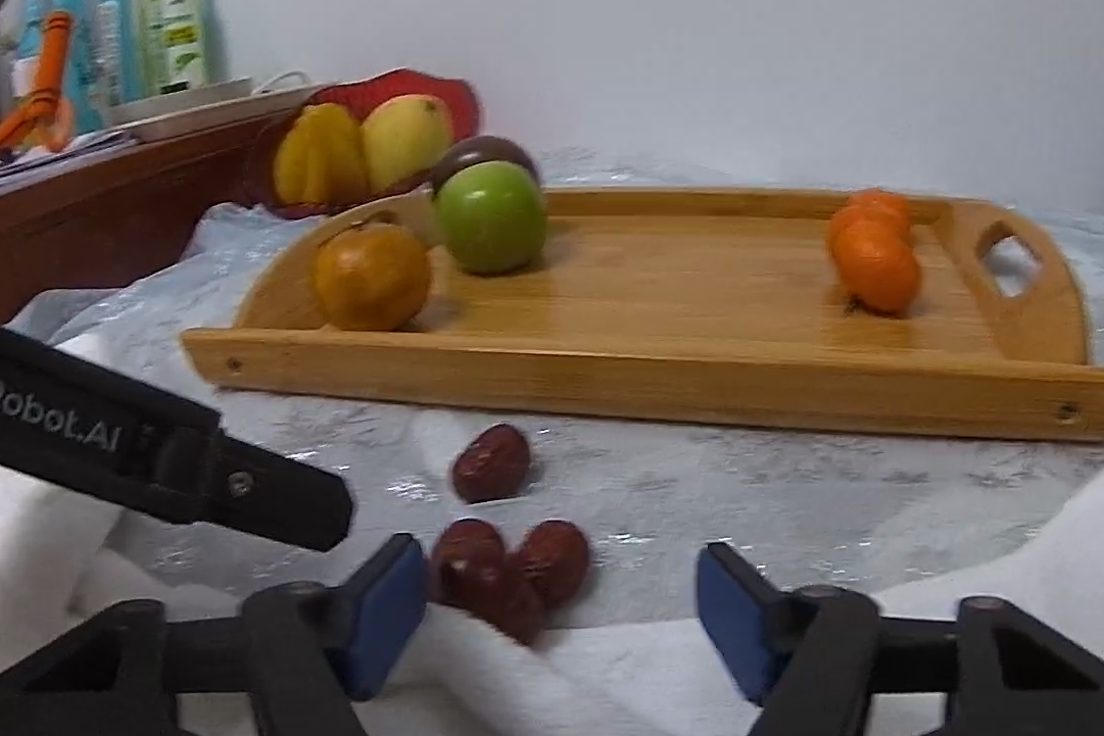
**How far does the green apple located at (492, 207) sit from the wooden tray located at (673, 304)?**
About 107 mm apart.

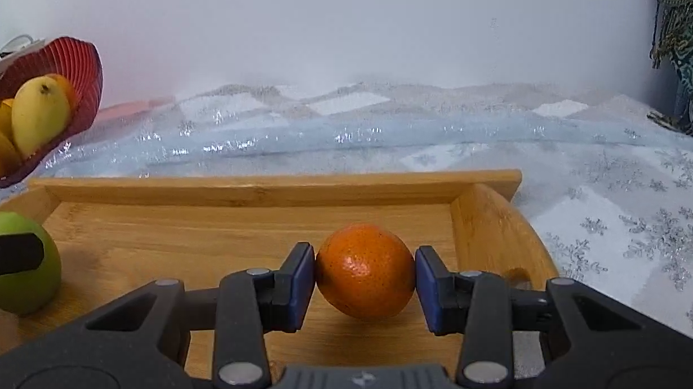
**How far does the small orange located at (365, 266) sit from the apple located at (24, 291)?**
About 195 mm apart.

